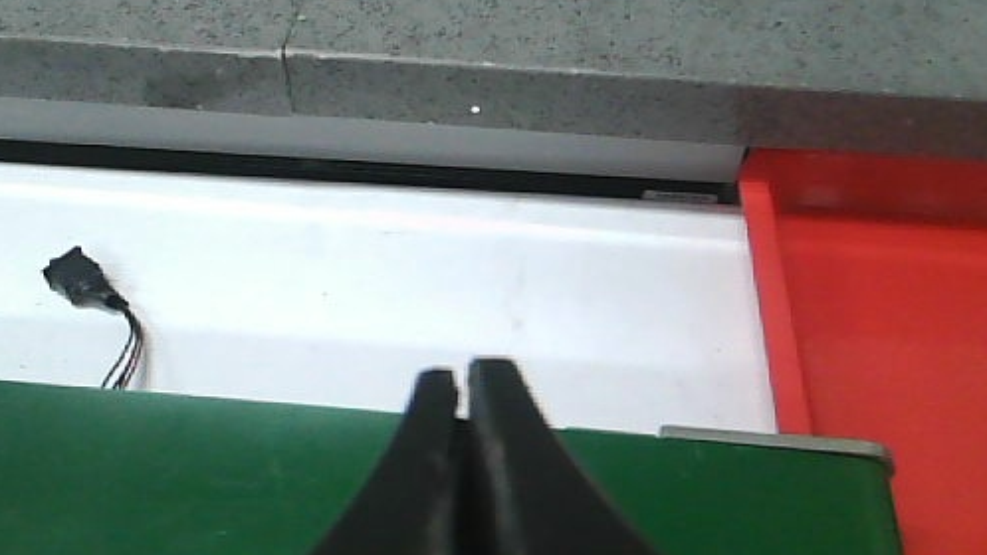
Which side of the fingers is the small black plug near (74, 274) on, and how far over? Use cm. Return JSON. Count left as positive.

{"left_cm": 18.7}

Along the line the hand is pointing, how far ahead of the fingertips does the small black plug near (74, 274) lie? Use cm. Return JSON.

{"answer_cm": 32.8}

